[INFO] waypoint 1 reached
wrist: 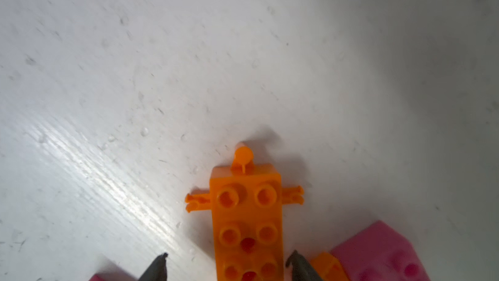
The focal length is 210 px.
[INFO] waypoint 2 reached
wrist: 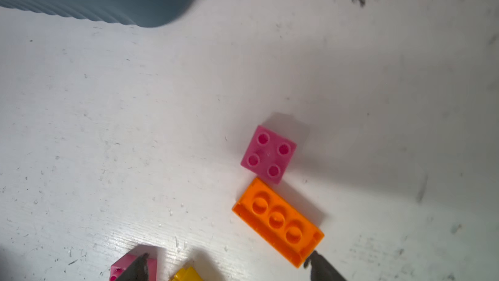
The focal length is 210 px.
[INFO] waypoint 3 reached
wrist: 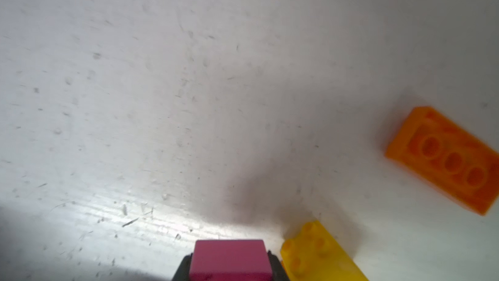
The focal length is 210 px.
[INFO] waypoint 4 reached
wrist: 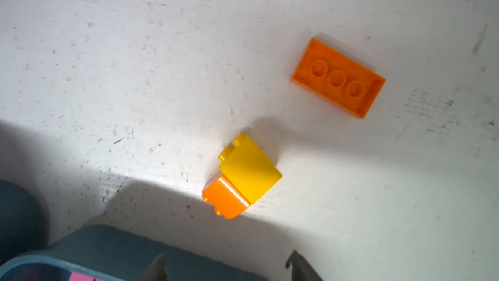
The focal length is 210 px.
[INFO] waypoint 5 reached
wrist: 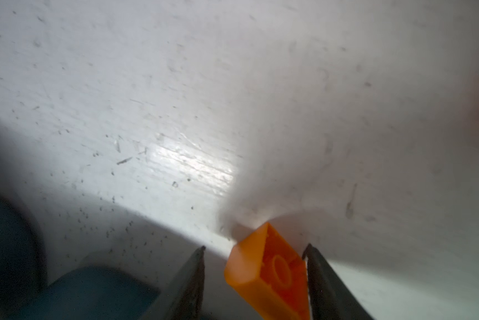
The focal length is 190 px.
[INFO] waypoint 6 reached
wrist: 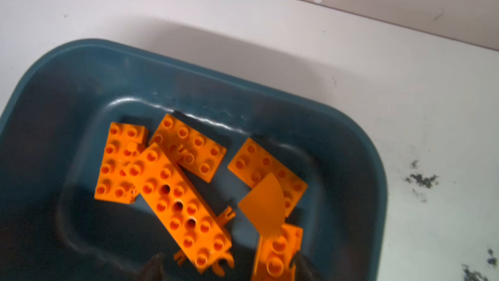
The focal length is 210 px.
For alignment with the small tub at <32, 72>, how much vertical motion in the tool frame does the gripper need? Roughly 67 mm up.
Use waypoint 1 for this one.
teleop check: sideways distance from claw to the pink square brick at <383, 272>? 74 mm to the right, roughly.
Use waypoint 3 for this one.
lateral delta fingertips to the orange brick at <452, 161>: 128 mm to the right, approximately.
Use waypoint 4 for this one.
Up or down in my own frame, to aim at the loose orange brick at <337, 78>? Looks like up.
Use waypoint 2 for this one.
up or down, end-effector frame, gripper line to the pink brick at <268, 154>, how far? That's 15 mm up, gripper frame.
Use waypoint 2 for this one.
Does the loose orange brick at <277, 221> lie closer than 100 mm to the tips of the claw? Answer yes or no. Yes.
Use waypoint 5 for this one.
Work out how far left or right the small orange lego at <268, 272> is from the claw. Around 6 mm to the right.
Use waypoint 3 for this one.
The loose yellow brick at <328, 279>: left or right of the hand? Easy: right.
